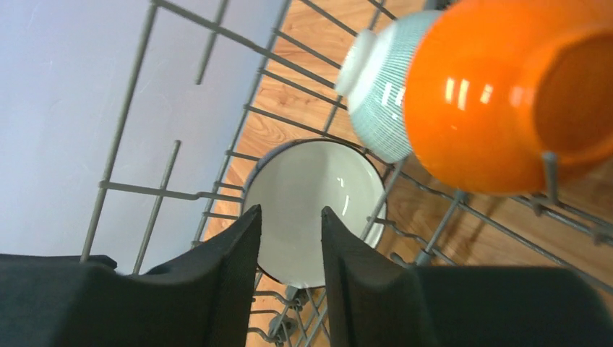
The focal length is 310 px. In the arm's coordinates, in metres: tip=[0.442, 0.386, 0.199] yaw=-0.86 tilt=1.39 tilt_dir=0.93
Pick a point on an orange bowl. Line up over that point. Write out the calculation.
Orange bowl: pixel (509, 97)
Going straight down, the gripper lands at: (459, 252)
Gap right in the image ≈ 0.089 m
Gap up in the image ≈ 0.039 m
Image right, in the arm's axes = (cos(yaw), sin(yaw)) = (cos(-0.86), sin(-0.86)) = (0.652, -0.758)
Image up, in the arm's axes = (-sin(yaw), cos(yaw)) = (0.758, 0.652)
Move = gap right × image right + gap up × image up = 0.089 × (0.652, -0.758) + 0.039 × (0.758, 0.652) = (0.088, -0.042) m
Goal = tip + move = (0.442, 0.386) + (0.088, -0.042) = (0.530, 0.344) m
Distance to move = √(0.088² + (-0.042)²) = 0.098 m
Lined up before the move (within 0.02 m)? 0.098 ≥ 0.02, so no
